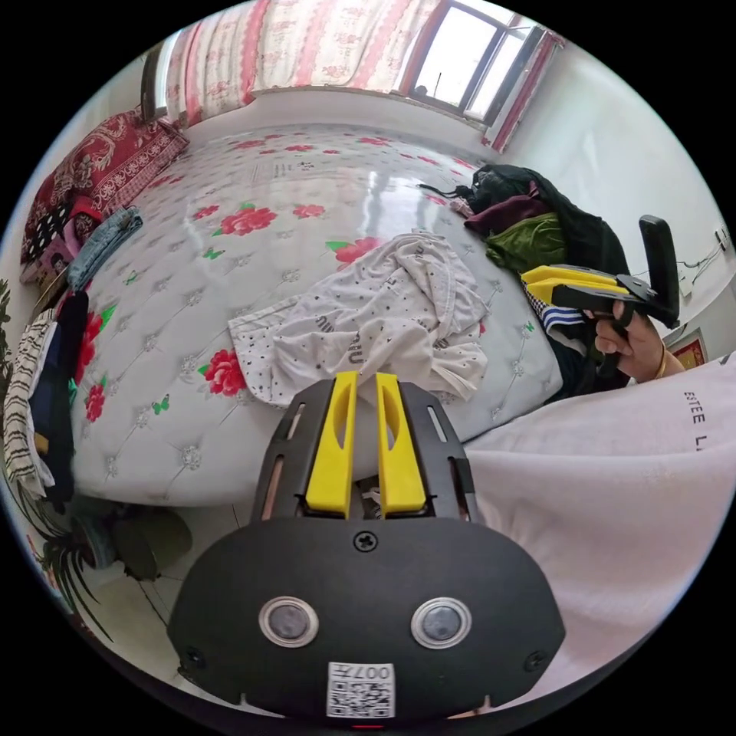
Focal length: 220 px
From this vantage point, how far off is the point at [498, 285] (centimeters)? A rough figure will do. 50
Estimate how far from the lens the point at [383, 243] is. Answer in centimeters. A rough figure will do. 46
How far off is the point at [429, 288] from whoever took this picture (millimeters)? 415
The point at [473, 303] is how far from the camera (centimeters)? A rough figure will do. 44
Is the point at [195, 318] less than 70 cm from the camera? yes
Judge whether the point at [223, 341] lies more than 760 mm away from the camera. no
